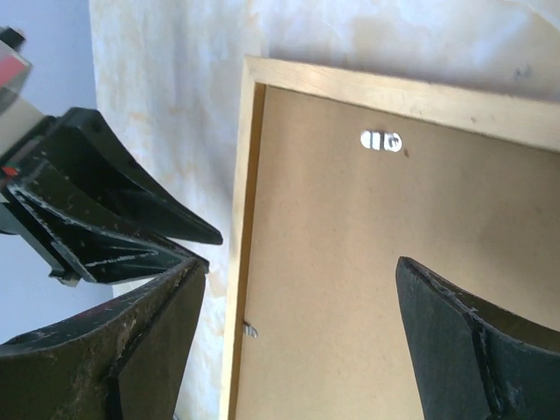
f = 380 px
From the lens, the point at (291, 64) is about two hundred eight millimetres away.
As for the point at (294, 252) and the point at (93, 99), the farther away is the point at (93, 99).
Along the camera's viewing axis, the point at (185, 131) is three hundred fifty-five millimetres out.
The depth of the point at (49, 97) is five hundred fifty-nine millimetres.
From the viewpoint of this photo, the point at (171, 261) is two hundred sixty-four millimetres away.
